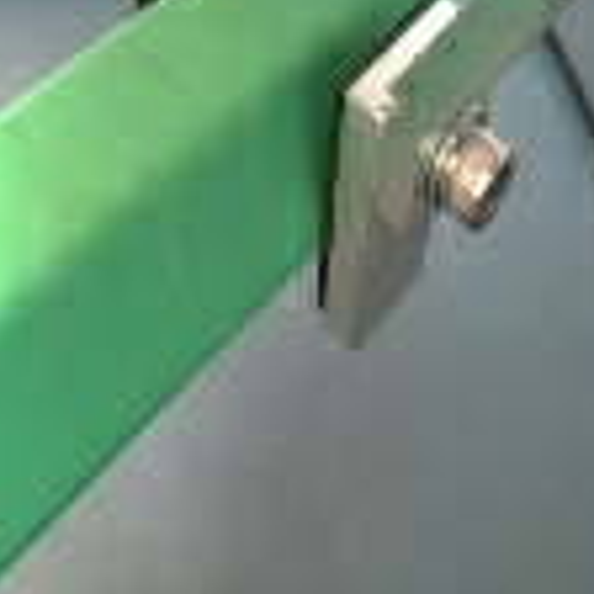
### Which one is more in the foreground, point (580, 320) or point (379, 214)?
point (379, 214)

### Which one is more in the foreground, point (220, 548) or point (92, 458)?
point (92, 458)

### Which one is more in the foreground, point (490, 464) or point (304, 119)?
point (304, 119)

### From the camera, how far is point (145, 331)? [cm] Round it. Leave out the unit.
11

### how far between point (490, 464) and point (379, 214)
[cm] Round it. Leave out the unit.
15

